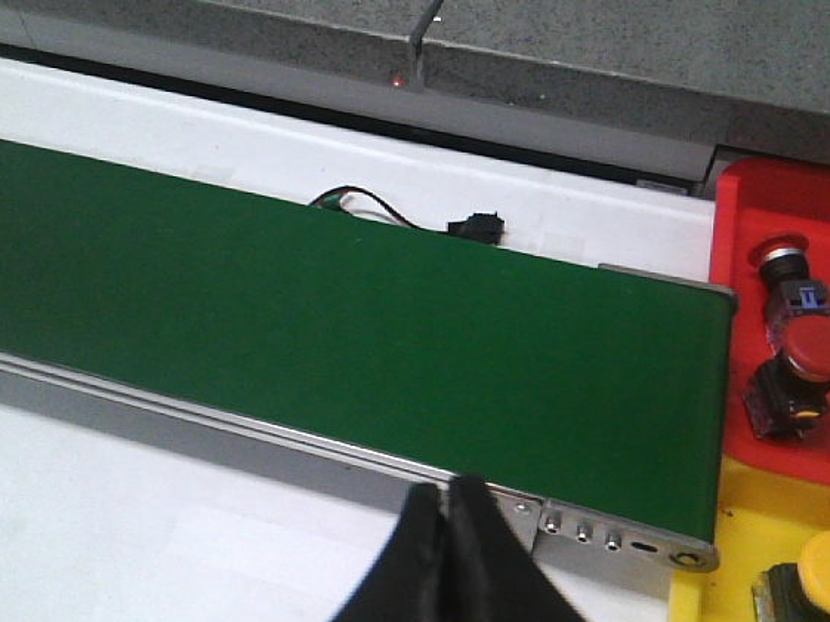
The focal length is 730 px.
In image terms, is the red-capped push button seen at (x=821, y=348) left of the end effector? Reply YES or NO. NO
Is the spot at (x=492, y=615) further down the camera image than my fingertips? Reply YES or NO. YES.
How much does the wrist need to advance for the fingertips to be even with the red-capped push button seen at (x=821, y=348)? Looks like 0.255 meters.
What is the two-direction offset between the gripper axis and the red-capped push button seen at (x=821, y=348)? It's 0.191 meters to the right and 0.067 meters down in the gripper's frame.
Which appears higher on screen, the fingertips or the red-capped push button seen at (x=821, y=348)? The red-capped push button seen at (x=821, y=348) is higher in the photo.
